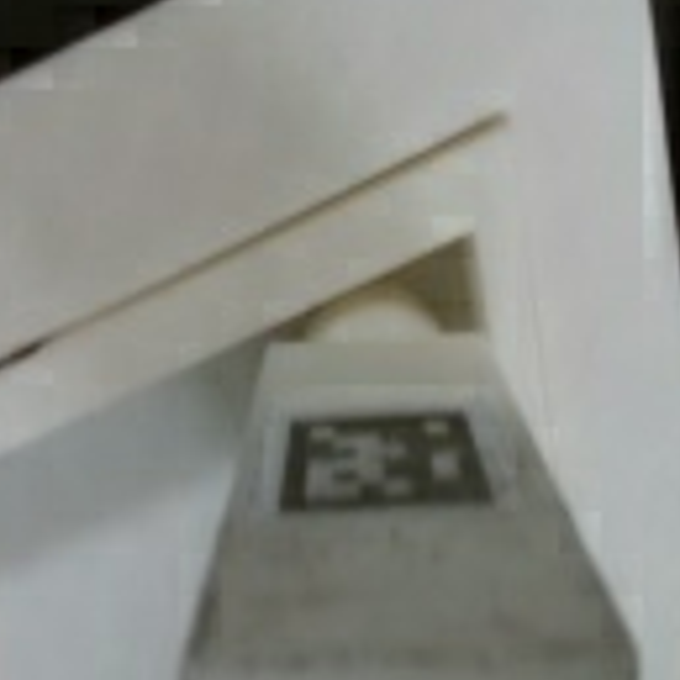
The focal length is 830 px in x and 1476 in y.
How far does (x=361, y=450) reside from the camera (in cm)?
8.4

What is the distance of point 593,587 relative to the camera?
2.40 inches

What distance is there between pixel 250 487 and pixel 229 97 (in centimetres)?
4.5

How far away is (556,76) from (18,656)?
0.350ft

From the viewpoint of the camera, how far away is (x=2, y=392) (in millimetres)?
118

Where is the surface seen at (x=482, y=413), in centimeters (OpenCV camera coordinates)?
(1.6, 0.5, 9.1)

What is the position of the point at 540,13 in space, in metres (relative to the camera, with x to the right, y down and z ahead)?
(0.027, -0.025, 0.112)

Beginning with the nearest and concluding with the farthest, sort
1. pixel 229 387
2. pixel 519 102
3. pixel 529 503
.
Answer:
pixel 529 503 < pixel 519 102 < pixel 229 387

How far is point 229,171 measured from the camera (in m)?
0.114

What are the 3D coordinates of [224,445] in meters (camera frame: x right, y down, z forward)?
(-0.020, 0.010, 0.144)

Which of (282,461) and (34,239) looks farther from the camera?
(34,239)

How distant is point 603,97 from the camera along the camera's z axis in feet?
0.371

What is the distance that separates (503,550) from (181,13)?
0.219 ft

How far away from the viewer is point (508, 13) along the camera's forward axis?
11.2 cm

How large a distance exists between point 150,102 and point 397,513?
58 millimetres

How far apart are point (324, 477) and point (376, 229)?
4.1 cm

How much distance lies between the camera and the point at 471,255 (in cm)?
11.6

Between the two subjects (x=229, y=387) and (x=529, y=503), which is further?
(x=229, y=387)

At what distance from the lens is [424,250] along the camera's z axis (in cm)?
11.6

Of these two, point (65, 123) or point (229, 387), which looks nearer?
point (65, 123)

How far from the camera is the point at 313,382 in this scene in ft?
0.339

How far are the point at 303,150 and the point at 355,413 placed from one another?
30mm

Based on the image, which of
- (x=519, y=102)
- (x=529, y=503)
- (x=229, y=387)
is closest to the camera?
(x=529, y=503)
